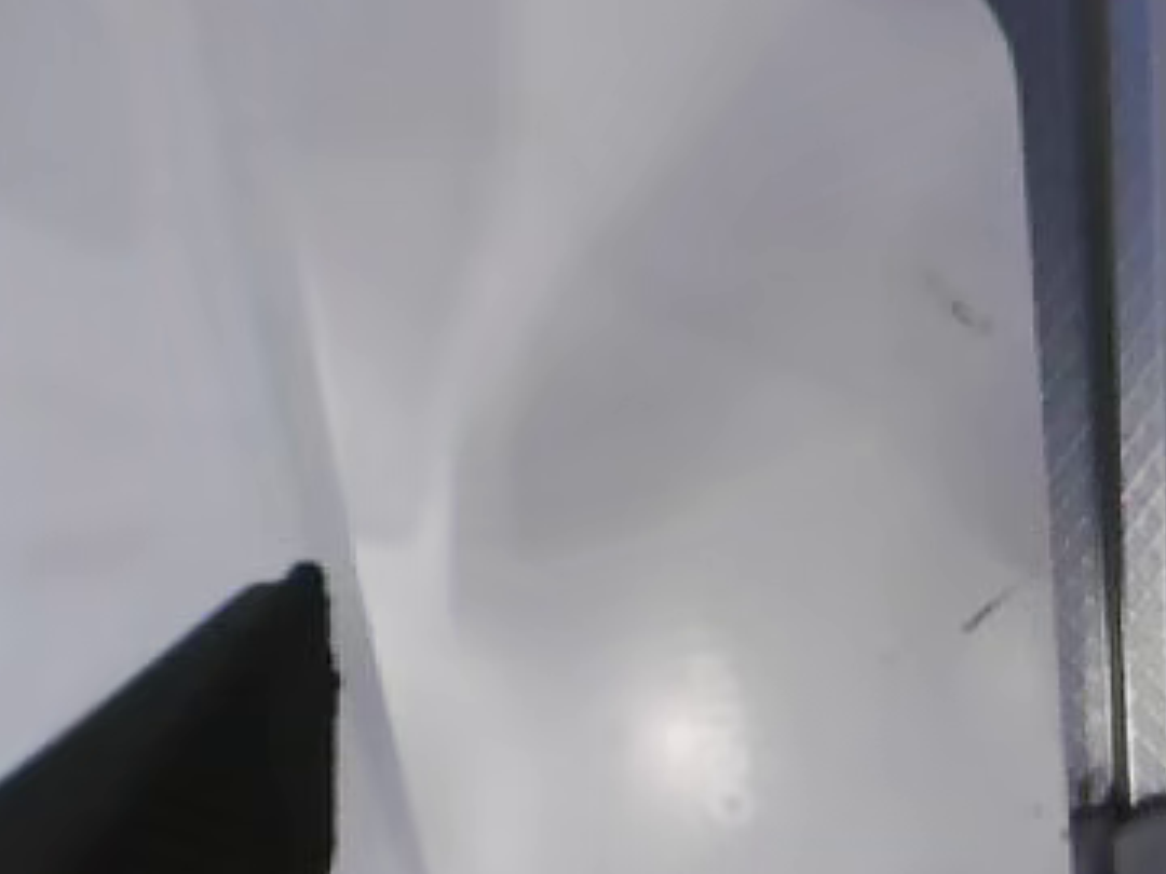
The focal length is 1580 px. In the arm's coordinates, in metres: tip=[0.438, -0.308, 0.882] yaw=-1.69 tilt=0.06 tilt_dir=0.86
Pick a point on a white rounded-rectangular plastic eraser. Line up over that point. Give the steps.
White rounded-rectangular plastic eraser: pixel (723, 568)
Spot straight below the gripper: (769, 552)
Gap right in the picture ≈ -0.004 m
Gap up in the picture ≈ -0.001 m
Picture right, in the arm's axes = (cos(yaw), sin(yaw)) = (cos(-1.69), sin(-1.69)) = (-0.119, -0.993)
Picture up, in the arm's axes = (-sin(yaw), cos(yaw)) = (0.993, -0.119)
Move = gap right × picture right + gap up × picture up = -0.004 × (-0.119, -0.993) + (-0.001) × (0.993, -0.119) = (-0.001, 0.004) m
Goal = tip + move = (0.438, -0.308) + (-0.001, 0.004) = (0.437, -0.304) m
Length of the move = √((-0.001)² + 0.004²) = 0.004 m
Already lined up (within 0.02 m)? 0.004 < 0.02, so yes
